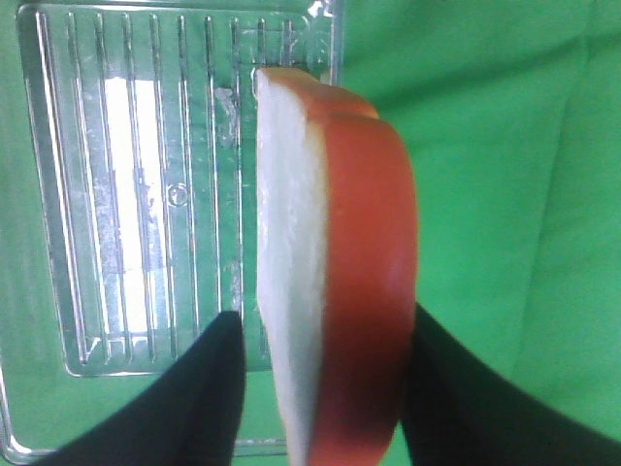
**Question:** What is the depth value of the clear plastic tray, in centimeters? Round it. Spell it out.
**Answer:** Twenty-one centimetres.

